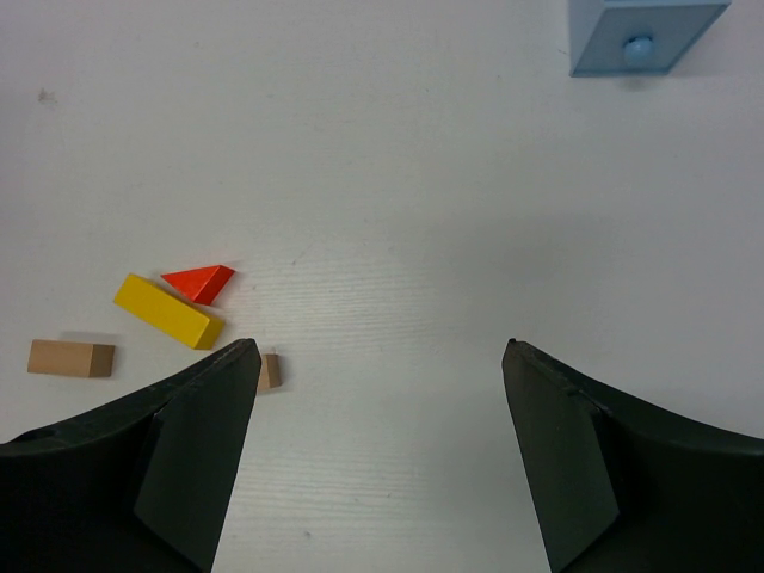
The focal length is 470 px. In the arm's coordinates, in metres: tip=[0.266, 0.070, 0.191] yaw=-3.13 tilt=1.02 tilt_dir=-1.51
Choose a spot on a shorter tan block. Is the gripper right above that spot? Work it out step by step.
Shorter tan block: pixel (51, 357)
Going straight down, the gripper lands at: (406, 356)
Offset right in the picture ≈ -0.258 m
Offset up in the picture ≈ 0.000 m
Picture right, in the arm's axes = (cos(yaw), sin(yaw)) = (cos(-3.13), sin(-3.13)) = (-1.000, -0.012)
Picture up, in the arm's axes = (-sin(yaw), cos(yaw)) = (0.012, -1.000)
Move = offset right * picture right + offset up * picture up = -0.258 * (-1.000, -0.012) + 0.000 * (0.012, -1.000) = (0.258, 0.003) m
New position = tip + move = (0.266, 0.070) + (0.258, 0.003) = (0.524, 0.073) m
Distance to move = sqrt(0.258^2 + 0.003^2) = 0.258 m
Lined up (within 0.02 m)? 0.258 >= 0.02, so no
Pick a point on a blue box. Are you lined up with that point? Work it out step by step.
Blue box: pixel (618, 36)
Going straight down, the gripper lands at: (406, 356)
Offset right in the picture ≈ 0.148 m
Offset up in the picture ≈ 0.209 m
Picture right, in the arm's axes = (cos(yaw), sin(yaw)) = (cos(-3.13), sin(-3.13)) = (-1.000, -0.012)
Picture up, in the arm's axes = (-sin(yaw), cos(yaw)) = (0.012, -1.000)
Move = offset right * picture right + offset up * picture up = 0.148 * (-1.000, -0.012) + 0.209 * (0.012, -1.000) = (-0.145, -0.211) m
New position = tip + move = (0.266, 0.070) + (-0.145, -0.211) = (0.121, -0.141) m
Distance to move = sqrt((-0.145)^2 + (-0.211)^2) = 0.256 m
Lined up (within 0.02 m)? 0.256 >= 0.02, so no
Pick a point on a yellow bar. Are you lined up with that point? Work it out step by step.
Yellow bar: pixel (197, 328)
Going straight down, the gripper lands at: (406, 356)
Offset right in the picture ≈ -0.146 m
Offset up in the picture ≈ 0.020 m
Picture right, in the arm's axes = (cos(yaw), sin(yaw)) = (cos(-3.13), sin(-3.13)) = (-1.000, -0.012)
Picture up, in the arm's axes = (-sin(yaw), cos(yaw)) = (0.012, -1.000)
Move = offset right * picture right + offset up * picture up = -0.146 * (-1.000, -0.012) + 0.020 * (0.012, -1.000) = (0.146, -0.018) m
New position = tip + move = (0.266, 0.070) + (0.146, -0.018) = (0.412, 0.052) m
Distance to move = sqrt(0.146^2 + (-0.018)^2) = 0.147 m
Lined up (within 0.02 m)? 0.147 >= 0.02, so no
